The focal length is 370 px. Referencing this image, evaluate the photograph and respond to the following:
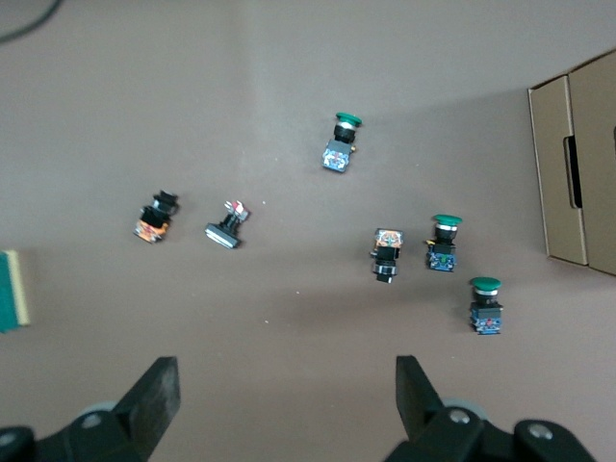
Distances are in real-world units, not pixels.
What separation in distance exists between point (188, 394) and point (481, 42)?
690mm

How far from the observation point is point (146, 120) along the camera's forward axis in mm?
555

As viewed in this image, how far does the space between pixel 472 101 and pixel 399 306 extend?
1.034ft

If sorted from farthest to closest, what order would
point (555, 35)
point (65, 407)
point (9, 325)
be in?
point (65, 407)
point (9, 325)
point (555, 35)

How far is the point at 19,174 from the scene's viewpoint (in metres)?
0.575

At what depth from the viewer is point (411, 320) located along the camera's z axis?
1.853 feet

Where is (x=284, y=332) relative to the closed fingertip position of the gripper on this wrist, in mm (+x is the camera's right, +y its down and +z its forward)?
(-30, 96, 415)

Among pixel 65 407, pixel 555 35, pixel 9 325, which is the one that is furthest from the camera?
pixel 65 407

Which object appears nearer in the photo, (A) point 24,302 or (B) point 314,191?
(B) point 314,191

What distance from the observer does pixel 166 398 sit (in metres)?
0.138

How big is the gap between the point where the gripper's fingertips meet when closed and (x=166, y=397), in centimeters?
5.1

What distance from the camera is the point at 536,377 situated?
0.563 meters

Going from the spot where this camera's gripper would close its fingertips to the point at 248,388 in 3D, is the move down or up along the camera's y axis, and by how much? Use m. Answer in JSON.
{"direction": "down", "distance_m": 0.189}

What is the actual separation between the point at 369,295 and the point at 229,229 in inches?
9.06

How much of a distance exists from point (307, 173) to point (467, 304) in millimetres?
309

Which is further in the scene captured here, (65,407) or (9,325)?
(65,407)

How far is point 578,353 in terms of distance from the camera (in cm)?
55.6

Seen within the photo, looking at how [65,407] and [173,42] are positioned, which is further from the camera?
[65,407]

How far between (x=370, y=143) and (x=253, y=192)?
185 mm

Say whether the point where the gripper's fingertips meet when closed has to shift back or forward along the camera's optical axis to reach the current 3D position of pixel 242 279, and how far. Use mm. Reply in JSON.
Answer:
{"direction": "forward", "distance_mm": 410}

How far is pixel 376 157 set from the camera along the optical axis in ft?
1.778

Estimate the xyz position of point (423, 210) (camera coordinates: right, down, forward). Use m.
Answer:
(0.165, -0.033, 0.546)

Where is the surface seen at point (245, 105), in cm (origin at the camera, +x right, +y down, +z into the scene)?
(-9.5, -18.6, 54.5)

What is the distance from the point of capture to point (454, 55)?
1.707 feet

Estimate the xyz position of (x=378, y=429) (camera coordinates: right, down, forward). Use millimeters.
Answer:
(108, 313, 587)

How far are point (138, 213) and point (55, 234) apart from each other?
0.142 m

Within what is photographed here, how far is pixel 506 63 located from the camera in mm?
517
